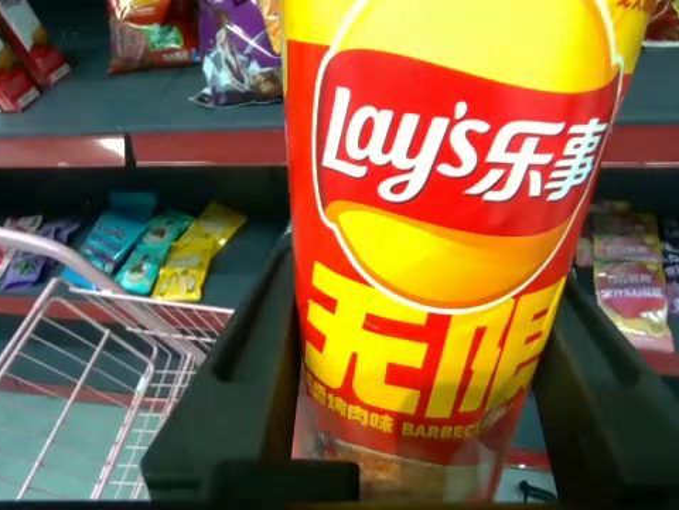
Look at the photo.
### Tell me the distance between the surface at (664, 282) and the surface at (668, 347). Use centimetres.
11.9

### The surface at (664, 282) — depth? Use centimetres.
74.2

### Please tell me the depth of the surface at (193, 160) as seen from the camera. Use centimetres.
60.4

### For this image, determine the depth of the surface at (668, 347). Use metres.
0.688

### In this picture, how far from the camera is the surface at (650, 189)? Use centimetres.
83.5

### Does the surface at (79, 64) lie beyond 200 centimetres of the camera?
Nope

